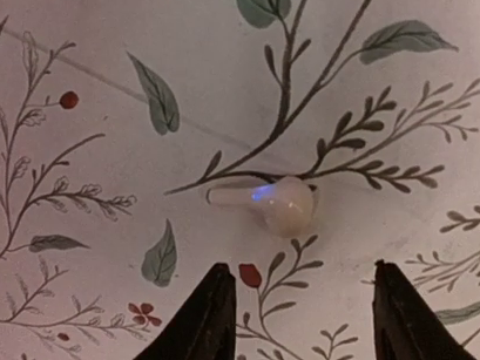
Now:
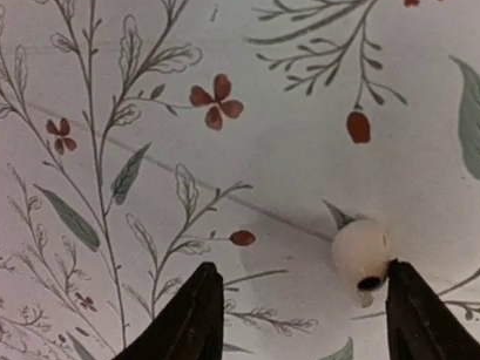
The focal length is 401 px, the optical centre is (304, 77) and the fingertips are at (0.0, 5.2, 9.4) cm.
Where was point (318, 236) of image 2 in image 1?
[125, 91]
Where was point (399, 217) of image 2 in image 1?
[189, 67]
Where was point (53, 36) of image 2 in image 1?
out of view
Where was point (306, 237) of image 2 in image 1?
[116, 93]
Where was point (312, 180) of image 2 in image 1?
[119, 32]
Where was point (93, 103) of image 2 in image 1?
out of view
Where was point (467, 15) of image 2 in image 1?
out of view
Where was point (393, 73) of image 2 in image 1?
out of view
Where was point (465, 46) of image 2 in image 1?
out of view
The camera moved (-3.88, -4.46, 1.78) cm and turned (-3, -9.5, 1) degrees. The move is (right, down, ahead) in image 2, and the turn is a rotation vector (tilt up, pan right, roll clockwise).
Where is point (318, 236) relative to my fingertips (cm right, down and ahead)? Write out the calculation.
In image 1: (125, 91)
Lens distortion: large, but it has little effect on this depth
Without the rotation = (125, 91) rotated by (3, 9.5, -1) degrees = (200, 72)
Parallax in y = 72 - 236 = -164 px
Pixels from centre = 72 - 77 = -5 px
Depth = (focal length × move down - pixels from centre × move ahead) / parallax = (401 × (-4.46) - (-5) × 1.78) / (-164) = (-1788.46 - (-8.9)) / (-164) = -1779.56 / (-164) = 10.9 cm
Right of the camera ≈ 0.4 cm
Down from the camera ≈ 4.6 cm
From the fingertips = (right, down, depth) - fingertips = (0.4, 4.6, 10.9) - (0.0, 5.2, 9.4) = (0.4, -0.6, 1.5) cm
Between the fingers? no
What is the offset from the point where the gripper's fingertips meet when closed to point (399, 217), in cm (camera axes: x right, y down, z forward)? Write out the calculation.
In image 1: (189, 67)
Lens distortion: large, but it has little effect on this depth
Without the rotation = (189, 67) rotated by (3, 9.5, -1) degrees = (258, 48)
Parallax in y = 48 - 217 = -169 px
Pixels from centre = 48 - 77 = -29 px
Depth = (focal length × move down - pixels from centre × move ahead) / parallax = (401 × (-4.46) - (-29) × 1.78) / (-169) = (-1788.46 - (-51.62)) / (-169) = -1736.84 / (-169) = 10.3 cm
Right of the camera ≈ 2.6 cm
Down from the camera ≈ 3.8 cm
From the fingertips = (right, down, depth) - fingertips = (2.6, 3.8, 10.3) - (0.0, 5.2, 9.4) = (2.6, -1.4, 0.9) cm
Between the fingers? maybe
